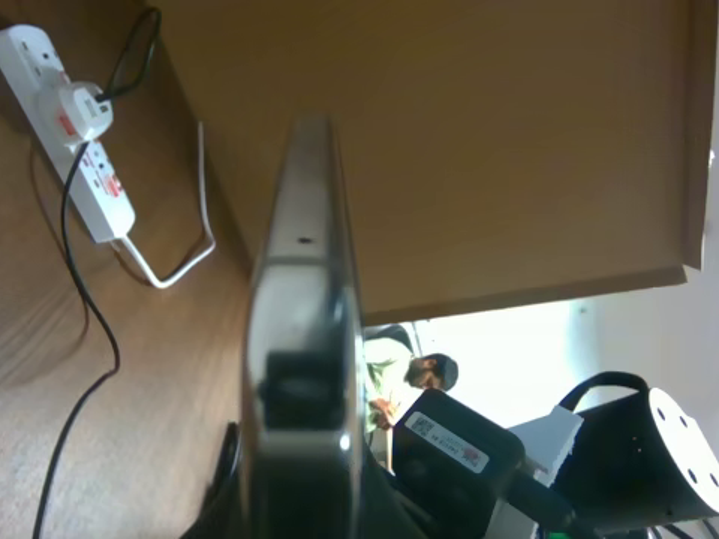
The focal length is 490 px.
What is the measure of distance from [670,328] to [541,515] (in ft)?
10.47

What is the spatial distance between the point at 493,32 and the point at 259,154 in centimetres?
41.9

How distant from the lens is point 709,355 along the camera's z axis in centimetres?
290.8

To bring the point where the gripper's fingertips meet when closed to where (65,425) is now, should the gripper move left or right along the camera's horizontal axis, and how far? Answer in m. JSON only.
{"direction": "left", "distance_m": 0.238}

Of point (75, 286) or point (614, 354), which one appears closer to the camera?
point (75, 286)

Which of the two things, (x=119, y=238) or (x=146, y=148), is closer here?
(x=119, y=238)

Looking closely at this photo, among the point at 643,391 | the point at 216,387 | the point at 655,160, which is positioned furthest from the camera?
the point at 655,160

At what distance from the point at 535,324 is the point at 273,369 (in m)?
3.01

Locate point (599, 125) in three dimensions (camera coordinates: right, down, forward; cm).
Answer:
(37.9, -22.9, 80.1)

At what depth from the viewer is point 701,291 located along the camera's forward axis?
2.77 m

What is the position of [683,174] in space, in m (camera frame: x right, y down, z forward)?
(0.526, -0.155, 0.834)

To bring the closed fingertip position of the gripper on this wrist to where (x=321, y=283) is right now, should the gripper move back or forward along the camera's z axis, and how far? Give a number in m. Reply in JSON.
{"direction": "back", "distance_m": 0.028}

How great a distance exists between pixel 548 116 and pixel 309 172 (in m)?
0.81

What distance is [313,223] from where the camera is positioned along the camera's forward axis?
0.252ft

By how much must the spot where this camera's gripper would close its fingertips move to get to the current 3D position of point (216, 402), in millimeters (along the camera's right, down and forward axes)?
(-194, 154, 578)

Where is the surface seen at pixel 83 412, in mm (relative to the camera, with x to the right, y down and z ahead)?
(-245, 127, 410)

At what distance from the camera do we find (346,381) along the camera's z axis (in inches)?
2.37

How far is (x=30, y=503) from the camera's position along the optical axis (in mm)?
336

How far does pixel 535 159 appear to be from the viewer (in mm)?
826

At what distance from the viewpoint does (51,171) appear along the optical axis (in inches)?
17.21

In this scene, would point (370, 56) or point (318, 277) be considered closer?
point (318, 277)

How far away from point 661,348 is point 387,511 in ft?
11.00

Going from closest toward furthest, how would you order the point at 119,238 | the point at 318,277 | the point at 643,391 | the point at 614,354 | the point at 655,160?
the point at 318,277 < the point at 643,391 < the point at 119,238 < the point at 655,160 < the point at 614,354

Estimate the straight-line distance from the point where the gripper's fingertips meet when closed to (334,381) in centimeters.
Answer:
4.2

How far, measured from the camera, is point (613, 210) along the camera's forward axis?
86.3 cm

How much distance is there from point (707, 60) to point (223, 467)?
2.981ft

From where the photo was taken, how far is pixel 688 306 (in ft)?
9.22
